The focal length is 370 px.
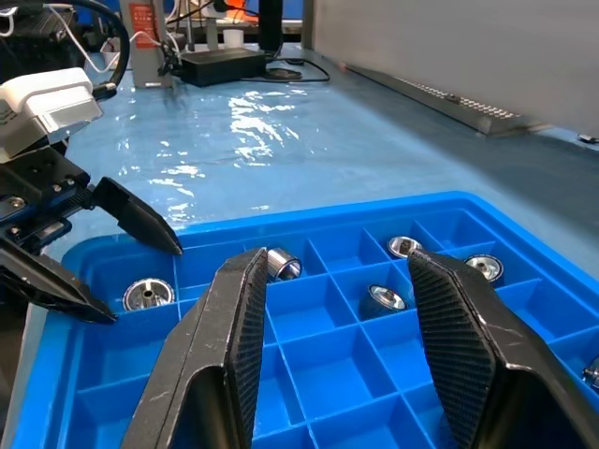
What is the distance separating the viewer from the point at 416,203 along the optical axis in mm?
312

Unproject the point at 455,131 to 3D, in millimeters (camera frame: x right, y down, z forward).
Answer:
(290, -171, 655)

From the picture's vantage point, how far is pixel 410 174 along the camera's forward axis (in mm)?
490

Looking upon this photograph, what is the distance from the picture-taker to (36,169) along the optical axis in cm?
22.0

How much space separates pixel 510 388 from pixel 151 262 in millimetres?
241

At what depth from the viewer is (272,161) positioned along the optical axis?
0.499 metres

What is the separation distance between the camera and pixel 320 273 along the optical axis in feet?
0.887

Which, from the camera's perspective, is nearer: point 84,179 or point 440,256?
point 440,256

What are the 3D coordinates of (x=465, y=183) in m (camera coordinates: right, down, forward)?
(0.224, -0.056, 0.478)

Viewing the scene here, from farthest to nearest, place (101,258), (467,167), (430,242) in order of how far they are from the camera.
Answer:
(467,167)
(430,242)
(101,258)

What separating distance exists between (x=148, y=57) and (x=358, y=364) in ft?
2.535

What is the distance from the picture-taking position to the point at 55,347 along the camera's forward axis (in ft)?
0.612

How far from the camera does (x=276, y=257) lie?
27.2 centimetres

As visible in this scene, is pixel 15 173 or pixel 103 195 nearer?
pixel 15 173

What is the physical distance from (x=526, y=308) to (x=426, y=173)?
0.866 feet

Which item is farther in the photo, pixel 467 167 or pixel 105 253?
pixel 467 167

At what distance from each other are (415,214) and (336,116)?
1.367ft

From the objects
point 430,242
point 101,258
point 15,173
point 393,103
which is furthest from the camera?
point 393,103

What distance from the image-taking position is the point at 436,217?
0.322m

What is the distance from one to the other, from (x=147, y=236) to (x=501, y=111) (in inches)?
27.15

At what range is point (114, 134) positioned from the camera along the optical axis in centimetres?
55.0

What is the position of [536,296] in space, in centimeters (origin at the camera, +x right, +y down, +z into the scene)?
(17.5, 5.0, 26.4)

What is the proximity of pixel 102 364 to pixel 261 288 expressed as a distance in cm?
17.8
